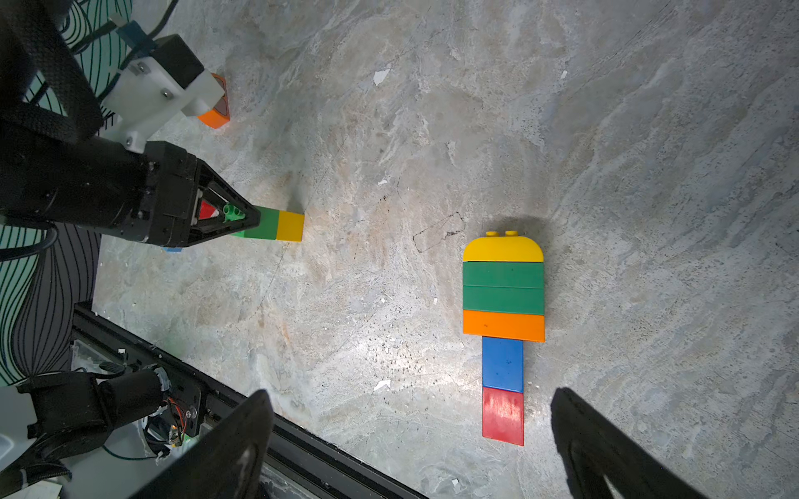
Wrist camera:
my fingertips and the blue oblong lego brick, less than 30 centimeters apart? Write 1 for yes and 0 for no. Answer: 1
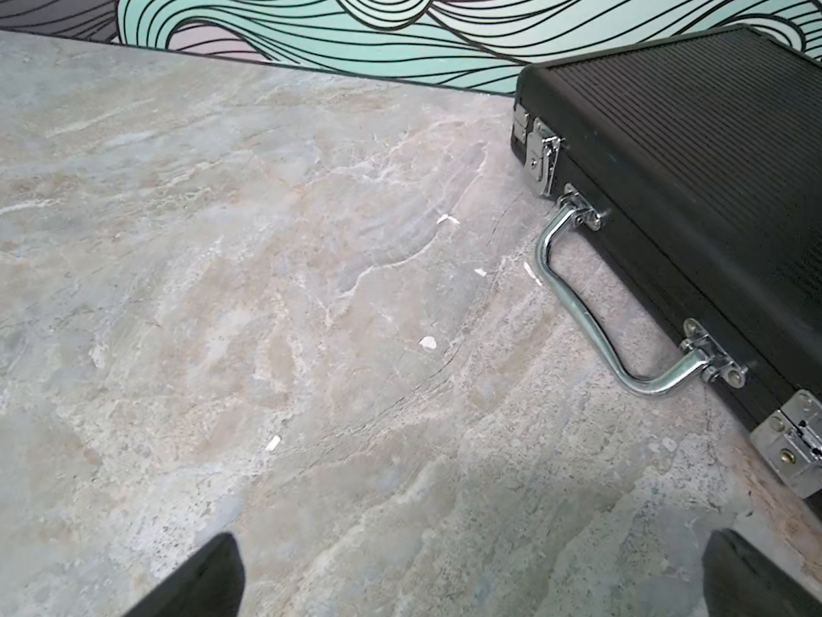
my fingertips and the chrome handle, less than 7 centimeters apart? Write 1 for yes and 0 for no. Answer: 0
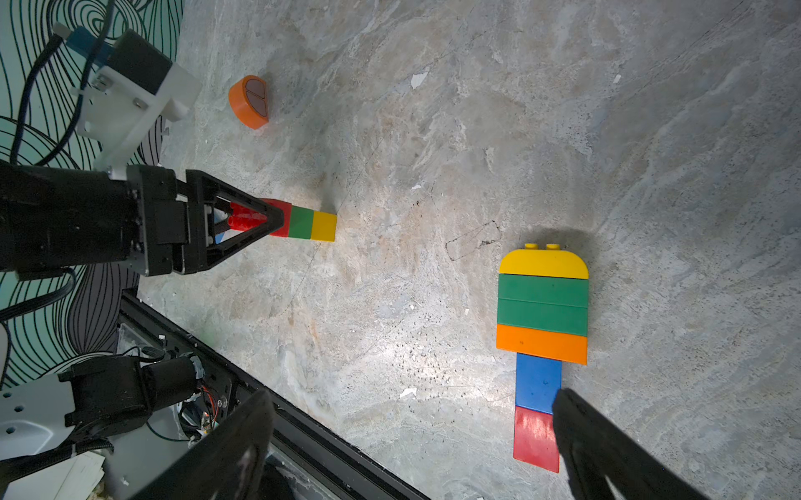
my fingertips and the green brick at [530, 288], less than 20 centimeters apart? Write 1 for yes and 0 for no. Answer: 1
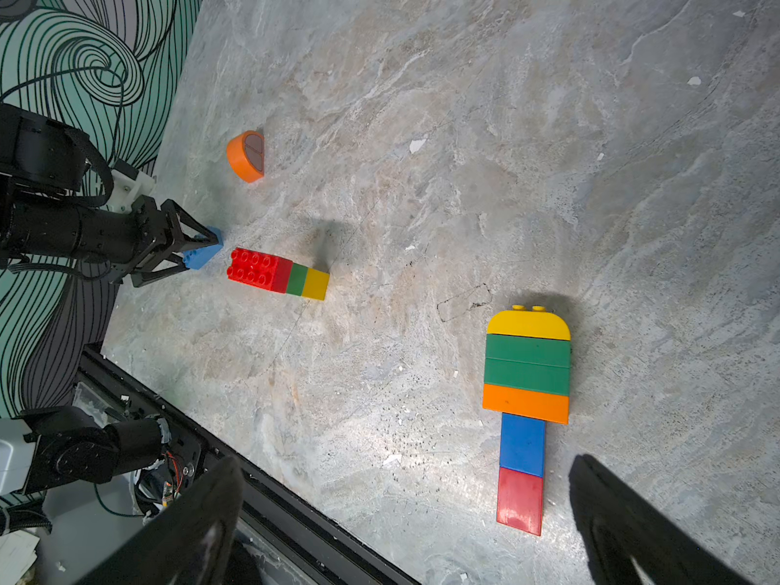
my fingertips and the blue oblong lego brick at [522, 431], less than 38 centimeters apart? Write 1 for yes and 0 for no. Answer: 1
